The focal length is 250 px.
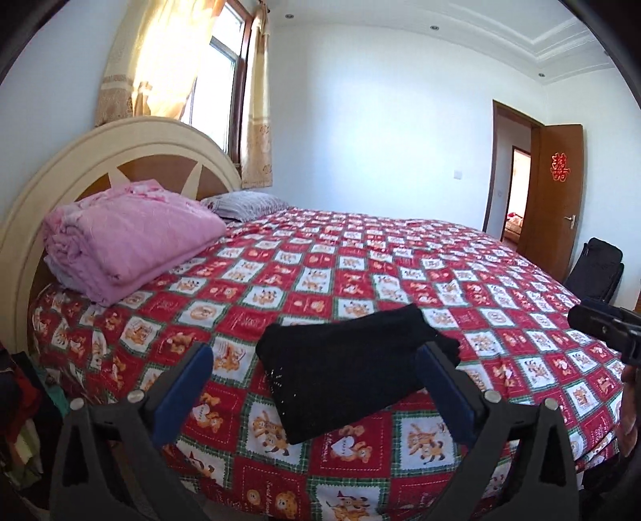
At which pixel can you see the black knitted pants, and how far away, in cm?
(353, 368), 31.9 cm

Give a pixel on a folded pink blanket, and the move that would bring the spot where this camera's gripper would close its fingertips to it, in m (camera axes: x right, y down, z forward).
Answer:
(128,240), offset (-0.414, -0.109, 0.301)

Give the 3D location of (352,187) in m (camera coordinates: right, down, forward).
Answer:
(0.403, -0.882, 2.397)

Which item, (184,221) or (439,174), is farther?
(439,174)

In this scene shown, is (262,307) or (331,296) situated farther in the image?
(331,296)

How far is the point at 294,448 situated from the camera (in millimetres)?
235

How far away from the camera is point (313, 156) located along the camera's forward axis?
7.624 feet

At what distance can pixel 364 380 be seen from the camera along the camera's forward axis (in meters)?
0.302

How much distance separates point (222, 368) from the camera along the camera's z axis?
1.069 feet

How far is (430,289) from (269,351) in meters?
0.477

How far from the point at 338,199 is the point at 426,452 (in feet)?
8.052

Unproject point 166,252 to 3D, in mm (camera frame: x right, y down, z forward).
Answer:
(-379, -54, 553)

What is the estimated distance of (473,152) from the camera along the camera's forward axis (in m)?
2.003

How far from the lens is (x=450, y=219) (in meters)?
2.336

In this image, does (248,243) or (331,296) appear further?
(248,243)

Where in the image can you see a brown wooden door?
(557, 192)

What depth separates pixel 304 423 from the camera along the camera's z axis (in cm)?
25.3

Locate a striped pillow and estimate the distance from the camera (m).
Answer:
[244,202], 1.276 m

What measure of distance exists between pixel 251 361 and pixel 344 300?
254mm

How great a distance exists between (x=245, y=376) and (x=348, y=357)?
14.9cm

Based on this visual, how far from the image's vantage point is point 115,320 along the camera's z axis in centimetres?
37.2
